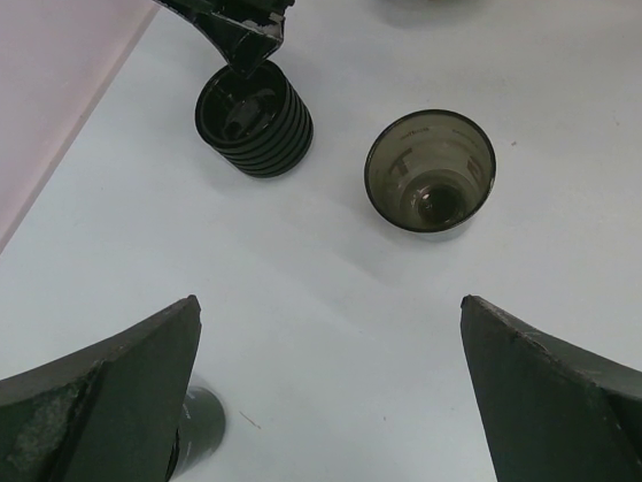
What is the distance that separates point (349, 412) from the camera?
14.76 inches

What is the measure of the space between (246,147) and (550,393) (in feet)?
1.10

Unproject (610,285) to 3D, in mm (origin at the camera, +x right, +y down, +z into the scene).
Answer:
(222, 34, 334)

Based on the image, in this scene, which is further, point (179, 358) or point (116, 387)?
point (179, 358)

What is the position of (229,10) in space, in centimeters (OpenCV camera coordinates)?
(-6.2, -15.6, 30.9)

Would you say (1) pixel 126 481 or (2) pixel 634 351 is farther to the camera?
(2) pixel 634 351

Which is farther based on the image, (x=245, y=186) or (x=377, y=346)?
(x=245, y=186)

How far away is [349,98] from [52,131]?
0.38 m

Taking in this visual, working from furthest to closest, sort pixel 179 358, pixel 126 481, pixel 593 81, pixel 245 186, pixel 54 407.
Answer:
pixel 245 186
pixel 593 81
pixel 179 358
pixel 126 481
pixel 54 407

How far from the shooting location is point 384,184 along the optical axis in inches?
13.81

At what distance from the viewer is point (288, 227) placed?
433 mm

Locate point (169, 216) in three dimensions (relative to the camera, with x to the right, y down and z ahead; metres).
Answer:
(-0.161, -0.025, 0.481)

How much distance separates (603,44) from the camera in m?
0.38

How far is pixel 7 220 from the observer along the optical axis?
22.15 inches

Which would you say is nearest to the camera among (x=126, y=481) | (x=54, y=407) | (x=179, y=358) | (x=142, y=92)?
(x=54, y=407)

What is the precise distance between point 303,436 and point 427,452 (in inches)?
4.16

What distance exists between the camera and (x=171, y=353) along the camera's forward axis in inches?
4.84

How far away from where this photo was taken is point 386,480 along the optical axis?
13.93 inches

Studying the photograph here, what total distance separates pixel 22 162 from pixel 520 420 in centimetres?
62.1

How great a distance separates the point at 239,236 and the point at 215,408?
0.16 m

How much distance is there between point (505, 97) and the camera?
15.48 inches

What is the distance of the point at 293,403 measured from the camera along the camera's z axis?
39.3cm

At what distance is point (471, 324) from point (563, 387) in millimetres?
54
